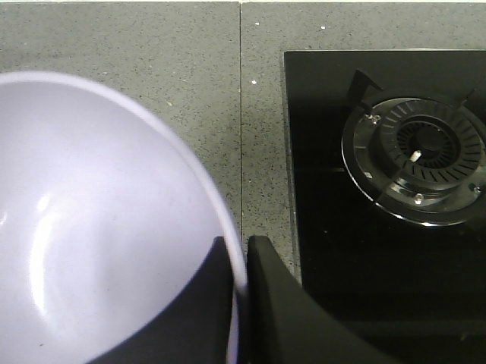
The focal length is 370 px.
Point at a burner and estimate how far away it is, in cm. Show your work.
Location: (414, 155)
Edge pixels: (414, 98), (414, 221)
Size in the image = 221 - 98 = 123 px
Actual size ~ 14.7 cm
Depth = focal length * actual size / size in the image = 370 * 14.7 / 123 = 44.2 cm
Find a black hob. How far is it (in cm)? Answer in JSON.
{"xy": [389, 130], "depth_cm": 42.3}
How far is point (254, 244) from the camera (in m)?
0.110
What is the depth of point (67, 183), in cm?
15.6
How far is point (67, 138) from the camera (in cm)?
14.6
